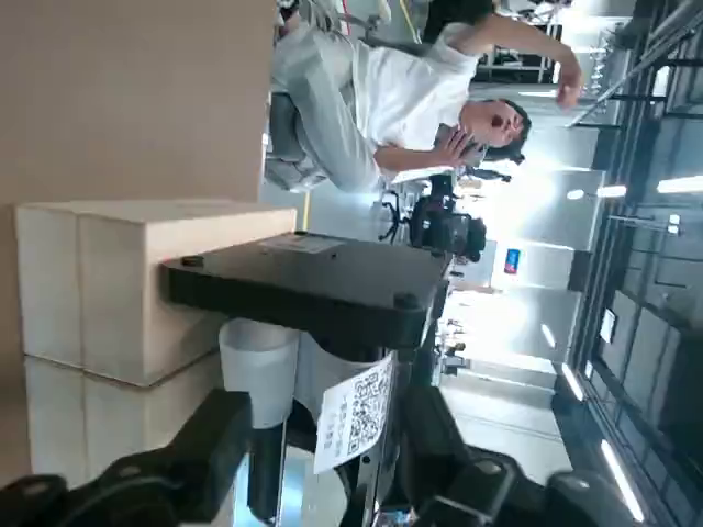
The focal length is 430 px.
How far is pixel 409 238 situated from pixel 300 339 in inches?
204.86

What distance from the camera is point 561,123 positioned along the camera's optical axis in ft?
20.271

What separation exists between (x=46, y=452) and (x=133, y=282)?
6.03 inches

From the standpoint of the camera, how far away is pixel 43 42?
0.255m

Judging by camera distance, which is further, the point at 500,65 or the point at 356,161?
the point at 500,65

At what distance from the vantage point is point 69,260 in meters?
0.249

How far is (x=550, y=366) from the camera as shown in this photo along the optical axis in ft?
21.278

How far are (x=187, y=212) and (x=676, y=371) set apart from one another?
579.4 cm

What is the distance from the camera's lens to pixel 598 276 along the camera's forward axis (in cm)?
611.8

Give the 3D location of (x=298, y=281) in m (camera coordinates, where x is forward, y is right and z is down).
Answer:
(0.236, -0.031, 0.008)

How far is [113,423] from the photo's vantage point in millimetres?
261

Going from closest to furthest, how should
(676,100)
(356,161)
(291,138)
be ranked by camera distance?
(356,161) < (291,138) < (676,100)

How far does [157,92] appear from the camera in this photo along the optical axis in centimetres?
34.7

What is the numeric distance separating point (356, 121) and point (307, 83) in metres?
0.361

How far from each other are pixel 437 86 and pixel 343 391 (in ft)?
4.388

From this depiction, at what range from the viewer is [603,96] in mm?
5877

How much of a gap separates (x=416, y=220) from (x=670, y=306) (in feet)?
11.324

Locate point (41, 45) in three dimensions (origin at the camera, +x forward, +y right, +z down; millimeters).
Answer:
(254, -189, -134)

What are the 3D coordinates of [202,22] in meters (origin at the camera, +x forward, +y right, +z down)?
(0.383, -0.138, -0.224)

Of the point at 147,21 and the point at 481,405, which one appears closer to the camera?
the point at 147,21

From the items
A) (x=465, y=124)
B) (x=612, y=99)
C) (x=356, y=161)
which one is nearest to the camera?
(x=356, y=161)

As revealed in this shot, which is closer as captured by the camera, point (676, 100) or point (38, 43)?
point (38, 43)

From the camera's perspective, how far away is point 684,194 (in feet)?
17.131
